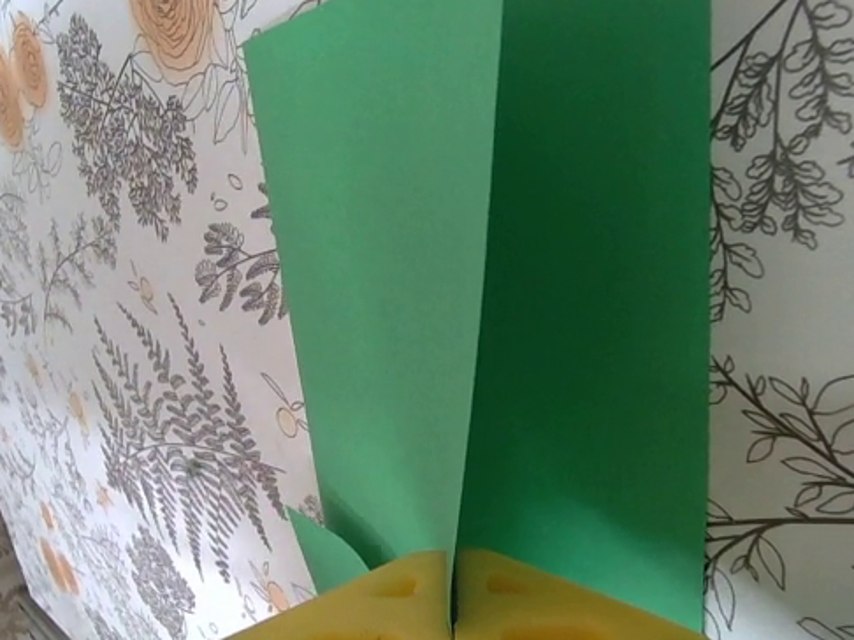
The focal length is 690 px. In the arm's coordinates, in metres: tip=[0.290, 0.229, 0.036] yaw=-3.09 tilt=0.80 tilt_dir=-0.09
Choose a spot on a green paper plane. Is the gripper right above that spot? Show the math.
Green paper plane: pixel (578, 250)
Where the gripper would land: (550, 511)
Error right in the image ≈ 0.002 m
Error up in the image ≈ 0.043 m
Image right, in the arm's axes = (cos(yaw), sin(yaw)) = (cos(-3.09), sin(-3.09)) = (-0.999, -0.052)
Image up, in the arm's axes = (-sin(yaw), cos(yaw)) = (0.052, -0.999)
Move = error right × image right + error up × image up = 0.002 × (-0.999, -0.052) + 0.043 × (0.052, -0.999) = (0.000, -0.043) m
Target = tip + move = (0.290, 0.229) + (0.000, -0.043) = (0.290, 0.186) m
Distance to move = √(0.000² + (-0.043)²) = 0.043 m
Lined up (within 0.02 m)? 0.043 ≥ 0.02, so no
